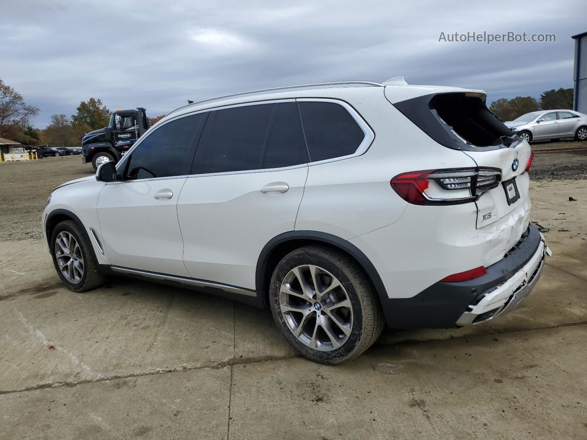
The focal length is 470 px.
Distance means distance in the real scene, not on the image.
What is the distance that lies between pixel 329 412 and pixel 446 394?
2.32 ft

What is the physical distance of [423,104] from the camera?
279cm

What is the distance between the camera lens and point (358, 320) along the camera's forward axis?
2.93 metres

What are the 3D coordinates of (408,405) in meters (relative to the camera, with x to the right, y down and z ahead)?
(0.67, 1.07, 2.71)

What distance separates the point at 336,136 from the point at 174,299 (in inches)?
102

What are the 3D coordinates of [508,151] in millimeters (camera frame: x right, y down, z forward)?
(1338, -426, 2908)

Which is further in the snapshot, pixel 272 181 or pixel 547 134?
pixel 547 134

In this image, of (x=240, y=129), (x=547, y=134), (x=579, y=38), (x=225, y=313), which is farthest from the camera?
(x=579, y=38)

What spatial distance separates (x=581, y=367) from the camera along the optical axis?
297cm

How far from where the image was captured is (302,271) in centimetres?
313

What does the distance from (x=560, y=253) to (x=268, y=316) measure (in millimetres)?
3403

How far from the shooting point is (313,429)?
101 inches

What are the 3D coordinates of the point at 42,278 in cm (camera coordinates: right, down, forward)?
(-296, 69, 553)

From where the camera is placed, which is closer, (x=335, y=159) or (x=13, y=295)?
(x=335, y=159)

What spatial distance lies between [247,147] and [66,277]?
112 inches

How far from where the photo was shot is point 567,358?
3080mm

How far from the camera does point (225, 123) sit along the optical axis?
3.69 m

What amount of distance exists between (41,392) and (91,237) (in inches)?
73.2

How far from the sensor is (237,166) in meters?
3.48

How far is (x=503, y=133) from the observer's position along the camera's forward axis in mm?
3484

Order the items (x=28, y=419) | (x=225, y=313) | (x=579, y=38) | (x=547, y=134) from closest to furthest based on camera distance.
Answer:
(x=28, y=419), (x=225, y=313), (x=547, y=134), (x=579, y=38)

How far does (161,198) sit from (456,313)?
2.46m

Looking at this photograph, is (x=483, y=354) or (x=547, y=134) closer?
(x=483, y=354)
